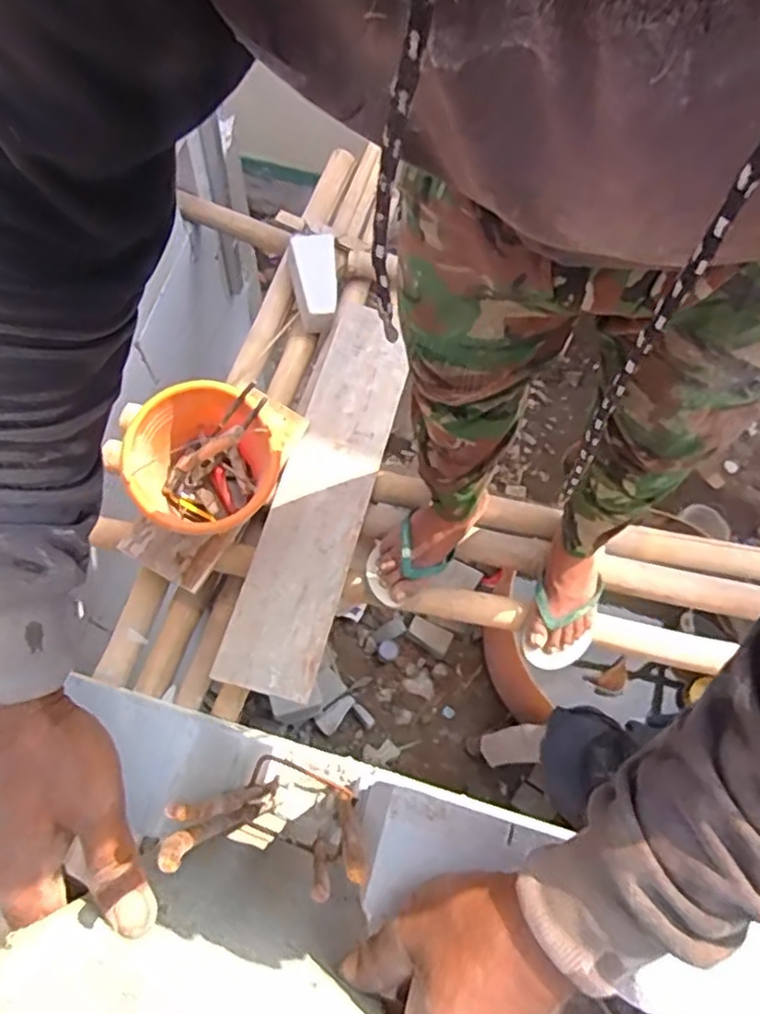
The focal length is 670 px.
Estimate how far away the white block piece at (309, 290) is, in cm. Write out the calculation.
Edge pixels: (309, 234), (316, 334)
True size ≈ 22.2 cm
Size in pixels = √((316 - 309)² + (334 - 234)²) = 100 px
Distance = focal length · true size / size in pixels = 670 · 22.2 / 100 = 148.7 cm
